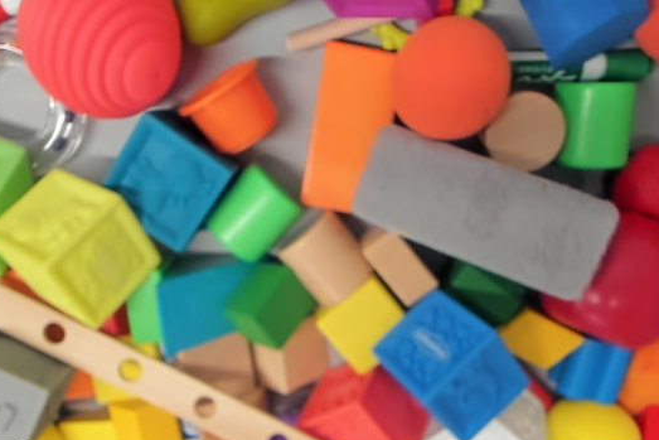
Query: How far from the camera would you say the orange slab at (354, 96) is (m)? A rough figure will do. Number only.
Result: 0.36
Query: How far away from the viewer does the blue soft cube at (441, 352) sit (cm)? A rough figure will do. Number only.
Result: 34
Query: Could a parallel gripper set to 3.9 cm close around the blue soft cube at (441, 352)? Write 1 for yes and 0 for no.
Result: 0
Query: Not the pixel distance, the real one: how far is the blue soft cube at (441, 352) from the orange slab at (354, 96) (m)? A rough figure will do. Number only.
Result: 0.15
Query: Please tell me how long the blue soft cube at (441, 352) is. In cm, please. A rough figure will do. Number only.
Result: 8
